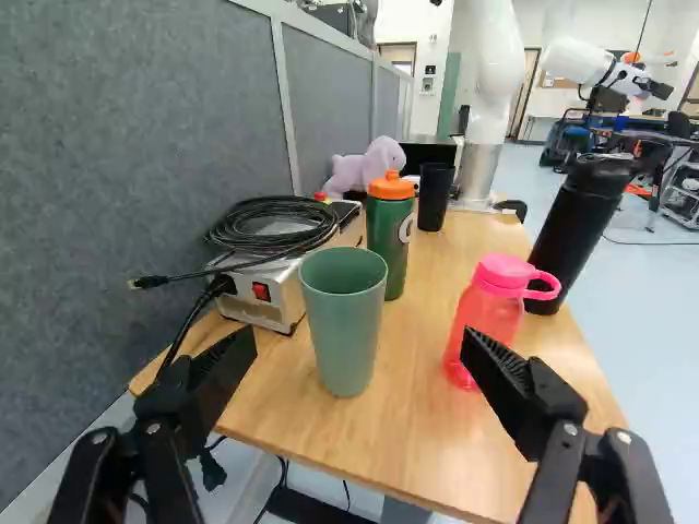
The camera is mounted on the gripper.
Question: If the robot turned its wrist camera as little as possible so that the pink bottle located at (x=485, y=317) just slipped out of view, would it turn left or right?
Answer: left

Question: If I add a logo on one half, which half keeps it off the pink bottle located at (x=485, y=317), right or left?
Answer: left

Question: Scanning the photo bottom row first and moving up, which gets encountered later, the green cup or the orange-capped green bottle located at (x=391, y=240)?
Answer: the orange-capped green bottle

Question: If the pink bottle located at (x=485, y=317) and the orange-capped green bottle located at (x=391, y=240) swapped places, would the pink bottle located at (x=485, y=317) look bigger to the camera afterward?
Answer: no

